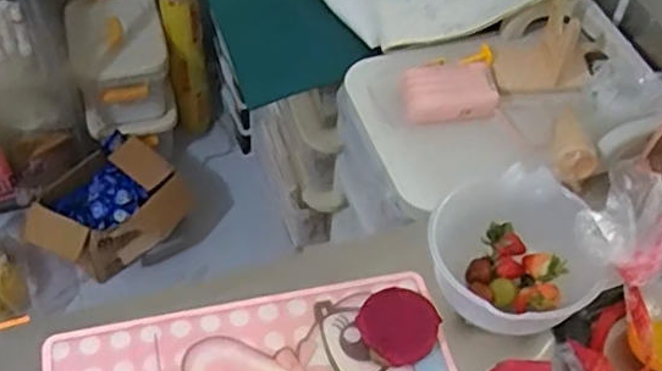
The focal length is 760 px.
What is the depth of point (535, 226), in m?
0.655
